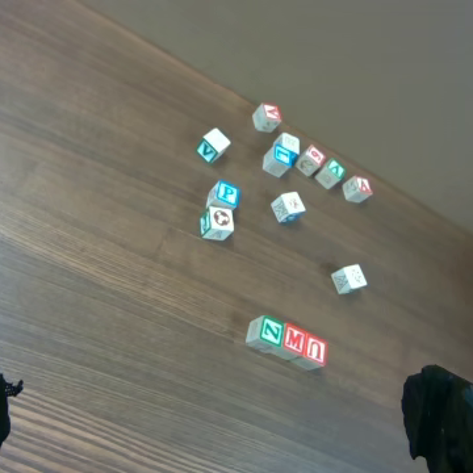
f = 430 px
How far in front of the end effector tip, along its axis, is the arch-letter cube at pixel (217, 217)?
approx. 15.6in

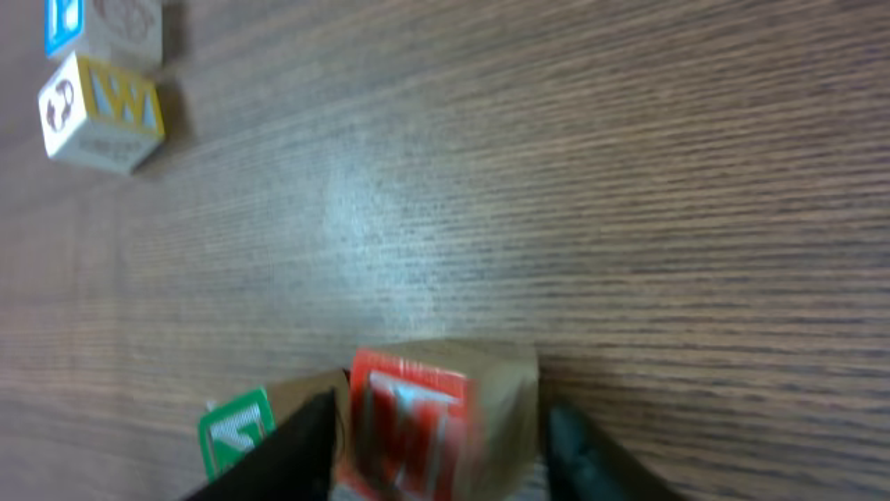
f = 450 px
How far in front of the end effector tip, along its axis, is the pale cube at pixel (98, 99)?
approx. 4.1in

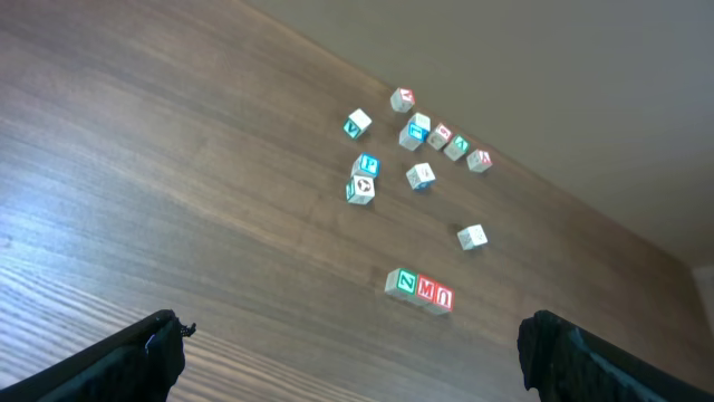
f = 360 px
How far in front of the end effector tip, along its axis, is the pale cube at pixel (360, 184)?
approx. 15.6in

